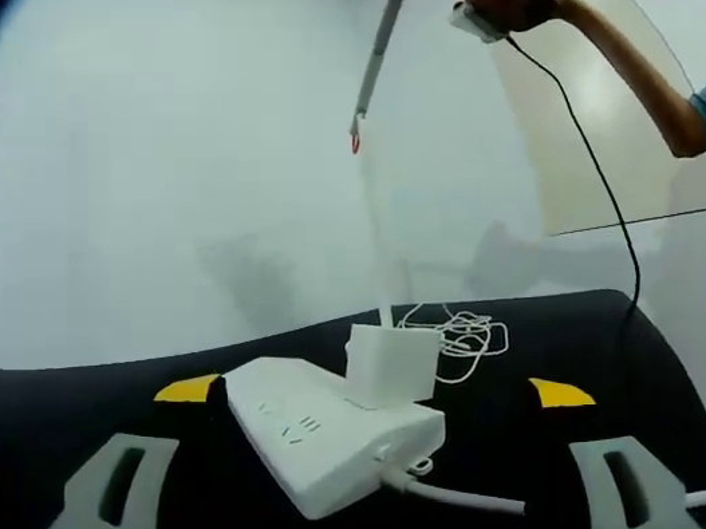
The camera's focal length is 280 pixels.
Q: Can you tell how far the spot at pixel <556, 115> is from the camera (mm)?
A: 505
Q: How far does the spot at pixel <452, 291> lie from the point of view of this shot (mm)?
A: 767
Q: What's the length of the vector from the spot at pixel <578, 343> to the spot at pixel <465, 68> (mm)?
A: 804
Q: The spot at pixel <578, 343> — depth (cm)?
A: 24.2
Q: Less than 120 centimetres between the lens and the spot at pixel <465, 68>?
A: yep
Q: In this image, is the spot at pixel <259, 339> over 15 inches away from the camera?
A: yep
